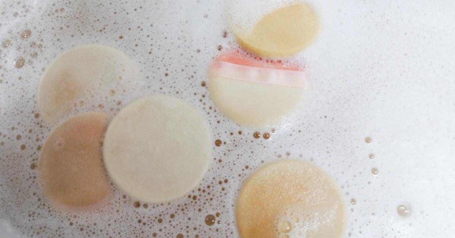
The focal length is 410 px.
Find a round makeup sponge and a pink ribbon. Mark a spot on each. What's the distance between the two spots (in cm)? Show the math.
Round makeup sponge: pixel (157, 149), depth ≈ 20.3 cm
Pink ribbon: pixel (259, 74), depth ≈ 21.7 cm
Offset across the image ≈ 6.4 cm
Depth offset = 21.7 - 20.3 = 1.4 cm
Distance = √(offset across the image² + depth offset²) = √(6.4² + 1.4²) = 6.6 cm
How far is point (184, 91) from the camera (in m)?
0.220
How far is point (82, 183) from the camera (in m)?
0.201
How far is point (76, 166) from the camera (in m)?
0.202
